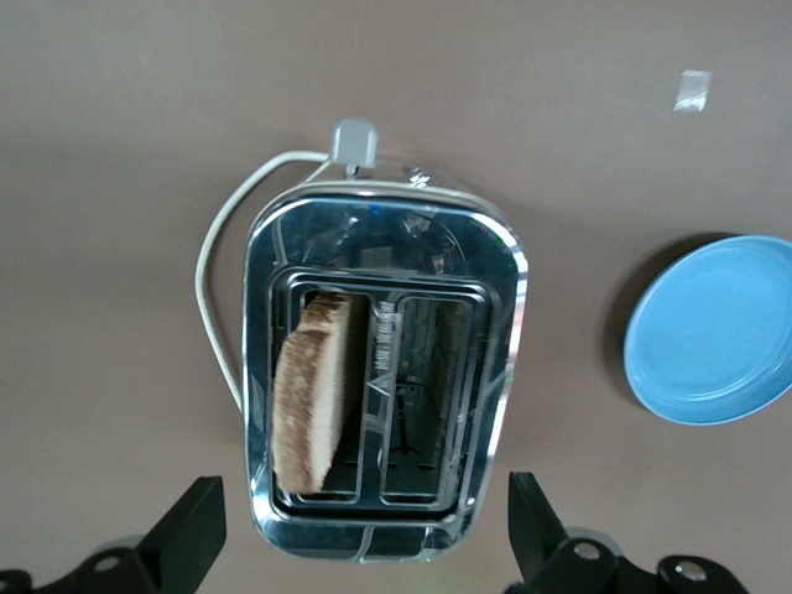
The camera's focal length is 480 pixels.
Compute the distance along the gripper's forward axis from the finger tips to the blue plate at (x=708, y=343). In m, please. Return JSON.
=> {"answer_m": 0.311}
Tell me the sideways offset of the blue plate relative to the end effector. In m, please. Return JSON. Positive means right.
=> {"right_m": 0.317}
